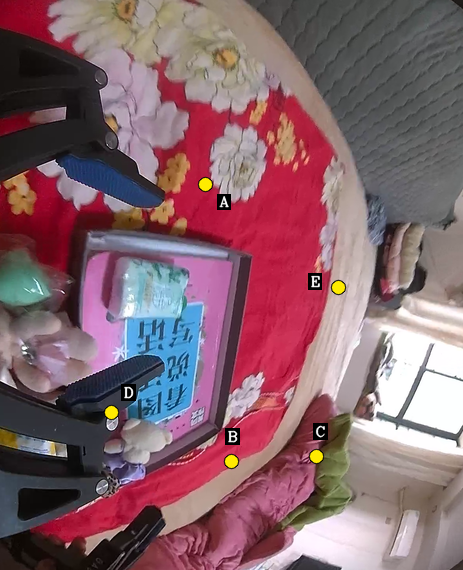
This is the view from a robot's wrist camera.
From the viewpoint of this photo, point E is 824 mm away.
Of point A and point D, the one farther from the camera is point A.
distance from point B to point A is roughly 619 mm
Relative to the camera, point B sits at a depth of 504 mm.
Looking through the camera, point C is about 844 mm away.
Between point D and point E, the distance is 870 mm.
